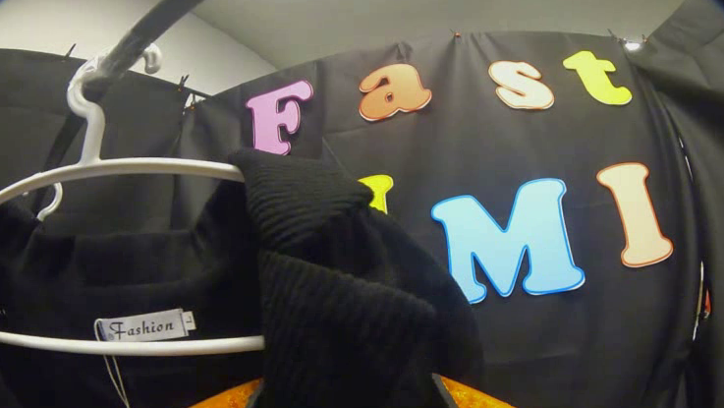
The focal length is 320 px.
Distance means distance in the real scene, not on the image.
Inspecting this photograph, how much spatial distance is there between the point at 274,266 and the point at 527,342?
2.270ft

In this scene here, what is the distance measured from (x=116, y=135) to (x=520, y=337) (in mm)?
1420

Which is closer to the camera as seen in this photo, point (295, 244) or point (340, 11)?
point (295, 244)

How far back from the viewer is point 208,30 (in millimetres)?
1899

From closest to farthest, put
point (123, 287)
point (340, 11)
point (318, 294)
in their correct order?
1. point (318, 294)
2. point (123, 287)
3. point (340, 11)

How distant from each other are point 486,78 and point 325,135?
1.794 feet

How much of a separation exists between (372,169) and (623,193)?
0.682 meters

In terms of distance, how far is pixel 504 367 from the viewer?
0.562m

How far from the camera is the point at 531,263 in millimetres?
631

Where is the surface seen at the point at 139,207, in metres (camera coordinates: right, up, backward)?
(-0.791, 0.016, -0.929)

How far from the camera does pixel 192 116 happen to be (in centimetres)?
116.5

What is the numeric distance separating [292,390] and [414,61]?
3.603 ft

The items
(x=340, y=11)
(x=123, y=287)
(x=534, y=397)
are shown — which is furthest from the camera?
(x=340, y=11)

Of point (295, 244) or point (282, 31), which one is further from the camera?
point (282, 31)

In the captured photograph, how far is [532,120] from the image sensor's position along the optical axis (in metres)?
0.755

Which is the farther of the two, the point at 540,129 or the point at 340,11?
the point at 340,11

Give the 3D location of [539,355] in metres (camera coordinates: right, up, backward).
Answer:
(0.404, -0.365, -0.545)

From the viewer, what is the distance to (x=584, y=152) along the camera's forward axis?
668mm

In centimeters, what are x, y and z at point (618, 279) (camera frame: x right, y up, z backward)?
(60.0, -16.9, -53.4)

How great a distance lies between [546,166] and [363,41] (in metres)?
2.448

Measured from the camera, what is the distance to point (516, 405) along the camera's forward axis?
0.512 meters

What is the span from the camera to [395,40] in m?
1.036

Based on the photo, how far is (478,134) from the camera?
31.48 inches
